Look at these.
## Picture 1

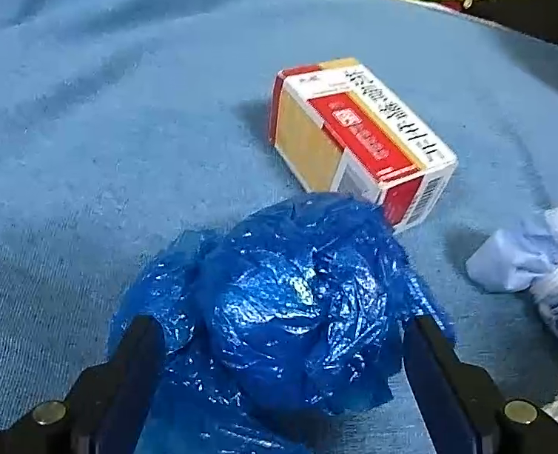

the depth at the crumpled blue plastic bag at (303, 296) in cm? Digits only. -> 11.2
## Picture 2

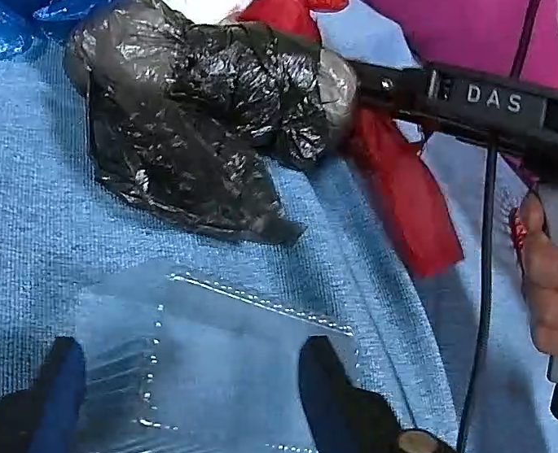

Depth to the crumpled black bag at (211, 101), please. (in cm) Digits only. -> 17.3
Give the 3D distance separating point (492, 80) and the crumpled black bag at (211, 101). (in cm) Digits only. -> 10.2
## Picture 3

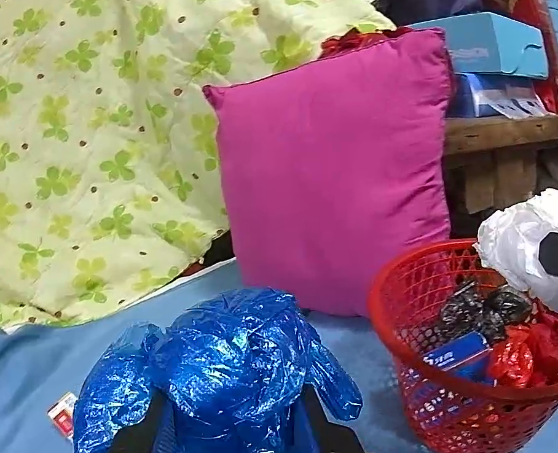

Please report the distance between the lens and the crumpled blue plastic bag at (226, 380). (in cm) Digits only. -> 10.2
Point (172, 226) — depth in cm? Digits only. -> 96.9
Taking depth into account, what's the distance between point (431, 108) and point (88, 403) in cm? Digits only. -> 41.1
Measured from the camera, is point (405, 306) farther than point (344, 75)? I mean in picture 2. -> Yes
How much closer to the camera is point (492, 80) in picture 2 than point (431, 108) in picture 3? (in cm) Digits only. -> 21.8
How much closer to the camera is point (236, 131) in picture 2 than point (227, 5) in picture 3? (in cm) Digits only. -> 52.3
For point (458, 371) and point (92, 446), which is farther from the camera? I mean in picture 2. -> point (458, 371)
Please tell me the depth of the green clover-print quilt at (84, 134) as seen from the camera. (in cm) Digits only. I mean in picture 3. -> 96.0
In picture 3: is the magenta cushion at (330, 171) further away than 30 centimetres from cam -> Yes
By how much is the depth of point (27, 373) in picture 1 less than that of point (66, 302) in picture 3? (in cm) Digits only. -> 68.6
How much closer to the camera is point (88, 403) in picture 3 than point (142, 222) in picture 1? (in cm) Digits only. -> 8.8
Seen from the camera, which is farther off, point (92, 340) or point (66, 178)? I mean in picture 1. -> point (66, 178)
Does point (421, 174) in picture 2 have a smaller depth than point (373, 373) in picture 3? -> Yes
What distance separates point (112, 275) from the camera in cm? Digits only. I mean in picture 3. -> 88.2
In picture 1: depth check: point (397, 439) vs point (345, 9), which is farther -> point (345, 9)
